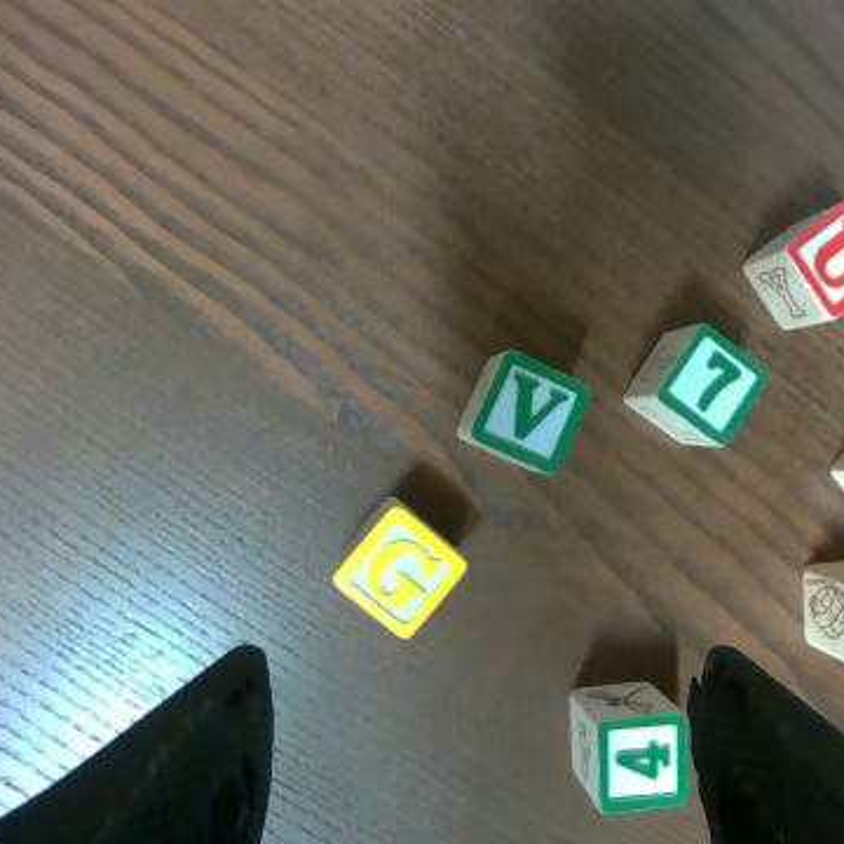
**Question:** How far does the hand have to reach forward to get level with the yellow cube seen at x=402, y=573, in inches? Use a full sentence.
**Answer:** The approach-axis offset between the TCP and the yellow cube seen at x=402, y=573 is 4.5 inches.

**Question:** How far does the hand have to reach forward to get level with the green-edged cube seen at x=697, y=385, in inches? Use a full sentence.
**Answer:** The approach-axis offset between the TCP and the green-edged cube seen at x=697, y=385 is 6.1 inches.

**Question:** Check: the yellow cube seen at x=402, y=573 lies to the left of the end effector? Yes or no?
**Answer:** yes

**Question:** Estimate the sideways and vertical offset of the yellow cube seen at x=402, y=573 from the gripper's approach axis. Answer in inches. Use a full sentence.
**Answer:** It's 0.9 inches to the left and 2.7 inches down in the gripper's frame.

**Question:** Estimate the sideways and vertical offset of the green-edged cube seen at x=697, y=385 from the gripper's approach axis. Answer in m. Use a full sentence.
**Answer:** It's 0.071 metres to the right and 0.025 metres down in the gripper's frame.

